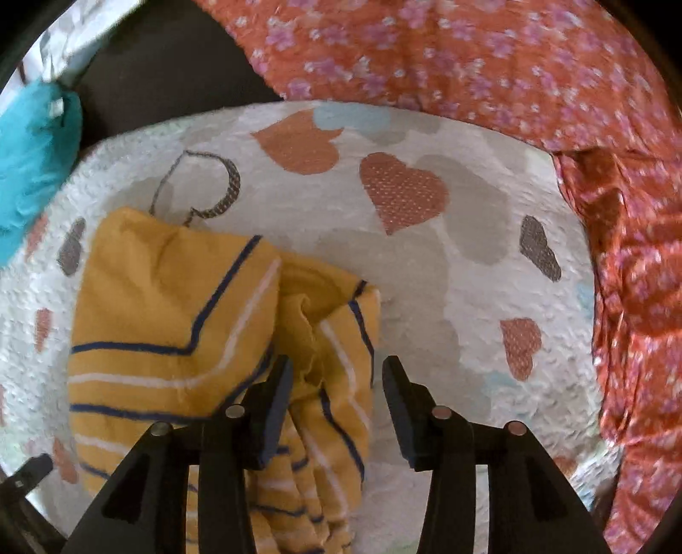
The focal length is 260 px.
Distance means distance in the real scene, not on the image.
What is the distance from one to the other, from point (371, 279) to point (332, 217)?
61 mm

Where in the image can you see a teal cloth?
[29,170]

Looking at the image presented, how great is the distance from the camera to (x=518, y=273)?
0.206 meters

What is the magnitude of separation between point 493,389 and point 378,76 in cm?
37.3

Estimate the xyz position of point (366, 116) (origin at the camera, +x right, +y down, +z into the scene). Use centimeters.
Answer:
(3.5, -20.4, 25.1)

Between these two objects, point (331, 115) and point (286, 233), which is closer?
point (286, 233)

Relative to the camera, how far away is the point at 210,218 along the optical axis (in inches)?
7.99

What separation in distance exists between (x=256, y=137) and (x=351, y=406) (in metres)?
0.267

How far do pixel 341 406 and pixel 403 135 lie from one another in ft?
0.874

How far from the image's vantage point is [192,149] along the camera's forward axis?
9.10 inches

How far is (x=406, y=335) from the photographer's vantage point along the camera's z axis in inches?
7.33

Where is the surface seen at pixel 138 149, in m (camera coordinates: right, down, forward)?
(-0.266, -0.194, 0.237)

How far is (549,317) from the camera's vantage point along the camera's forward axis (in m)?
0.196

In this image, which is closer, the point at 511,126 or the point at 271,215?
the point at 271,215

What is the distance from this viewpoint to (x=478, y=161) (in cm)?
23.8

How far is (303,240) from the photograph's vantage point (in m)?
0.201

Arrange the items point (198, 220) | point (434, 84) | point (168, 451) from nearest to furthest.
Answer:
point (168, 451) < point (198, 220) < point (434, 84)

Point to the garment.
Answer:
(171, 324)

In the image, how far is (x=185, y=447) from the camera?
0.062 meters
